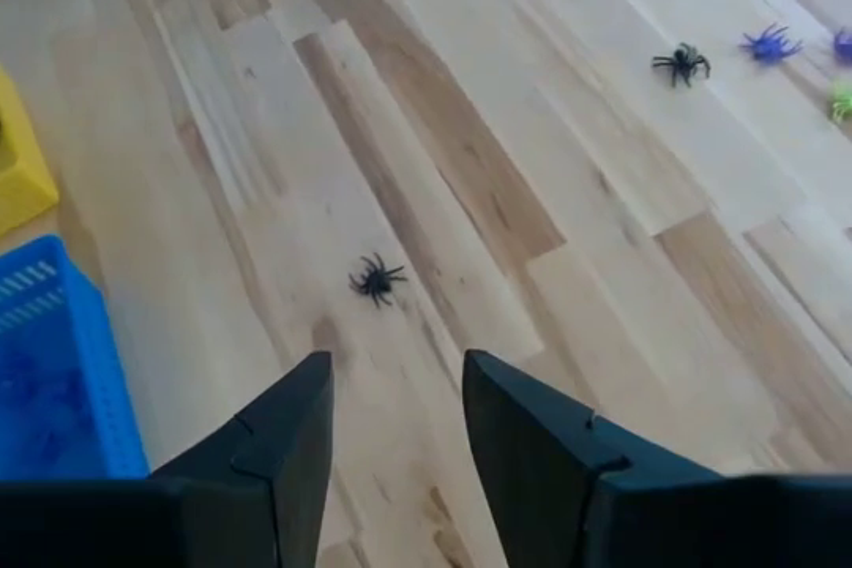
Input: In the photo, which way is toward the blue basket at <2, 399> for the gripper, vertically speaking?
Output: Down
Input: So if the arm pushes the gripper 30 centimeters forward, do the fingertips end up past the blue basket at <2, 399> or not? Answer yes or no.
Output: Yes
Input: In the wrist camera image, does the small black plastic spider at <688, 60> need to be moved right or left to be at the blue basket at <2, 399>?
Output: Left
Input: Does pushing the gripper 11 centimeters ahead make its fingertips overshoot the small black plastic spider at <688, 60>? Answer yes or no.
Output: No
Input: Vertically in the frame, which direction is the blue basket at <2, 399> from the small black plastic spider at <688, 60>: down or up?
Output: Down
